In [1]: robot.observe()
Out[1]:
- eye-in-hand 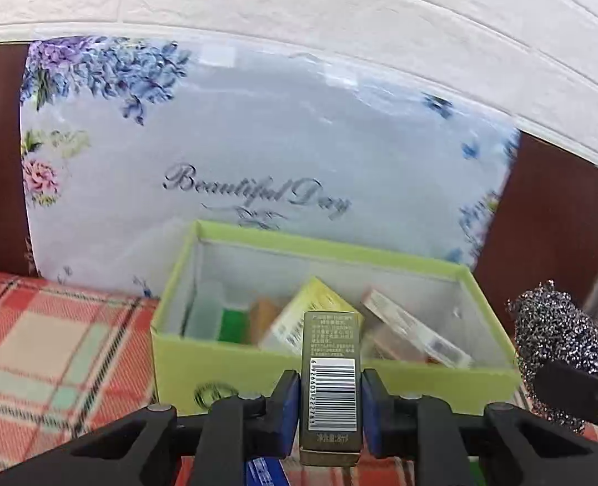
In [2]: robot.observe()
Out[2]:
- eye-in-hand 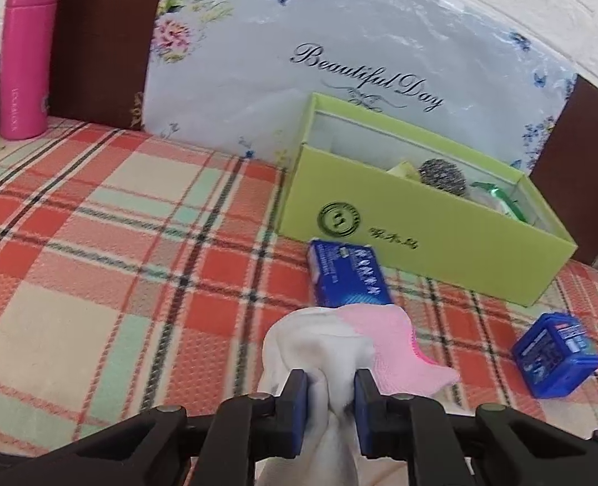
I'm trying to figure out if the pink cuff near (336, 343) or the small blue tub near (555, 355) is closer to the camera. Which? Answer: pink cuff
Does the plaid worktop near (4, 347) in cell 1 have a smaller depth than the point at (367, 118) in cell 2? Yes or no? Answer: yes
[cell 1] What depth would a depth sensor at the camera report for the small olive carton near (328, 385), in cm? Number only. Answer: 13.3
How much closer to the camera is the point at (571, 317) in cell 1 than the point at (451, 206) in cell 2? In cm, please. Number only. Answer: 15.8
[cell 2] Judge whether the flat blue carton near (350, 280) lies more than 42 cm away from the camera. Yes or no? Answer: no
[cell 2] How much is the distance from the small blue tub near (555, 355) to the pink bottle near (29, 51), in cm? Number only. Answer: 58.8
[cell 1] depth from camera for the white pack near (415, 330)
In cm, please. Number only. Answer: 32.4
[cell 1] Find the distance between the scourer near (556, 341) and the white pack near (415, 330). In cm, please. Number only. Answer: 16.8
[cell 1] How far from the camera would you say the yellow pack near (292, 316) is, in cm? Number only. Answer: 33.2
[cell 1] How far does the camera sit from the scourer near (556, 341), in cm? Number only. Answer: 16.1
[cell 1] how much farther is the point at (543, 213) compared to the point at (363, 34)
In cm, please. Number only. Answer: 6.3
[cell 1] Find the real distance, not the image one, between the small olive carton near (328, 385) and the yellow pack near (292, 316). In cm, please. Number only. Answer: 20.0
